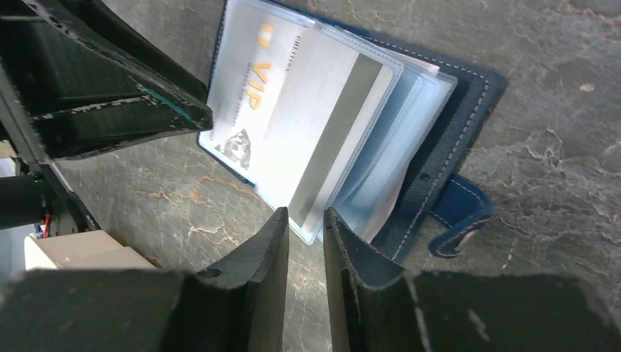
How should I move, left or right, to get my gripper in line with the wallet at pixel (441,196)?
right
